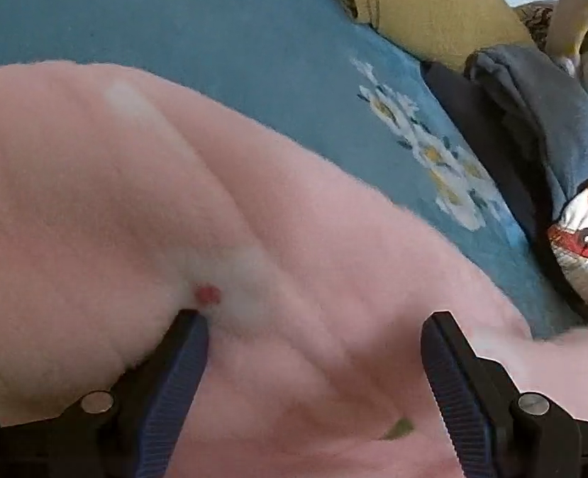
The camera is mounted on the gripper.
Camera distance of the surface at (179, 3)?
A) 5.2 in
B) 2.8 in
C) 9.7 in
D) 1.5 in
C)
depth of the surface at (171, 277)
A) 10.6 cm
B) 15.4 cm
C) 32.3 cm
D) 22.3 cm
A)
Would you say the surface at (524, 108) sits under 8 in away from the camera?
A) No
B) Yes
A)
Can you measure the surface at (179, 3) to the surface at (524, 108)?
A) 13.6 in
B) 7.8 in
A)
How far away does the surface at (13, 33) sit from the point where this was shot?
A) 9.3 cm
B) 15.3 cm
B)
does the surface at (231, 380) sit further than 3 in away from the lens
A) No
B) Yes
B)
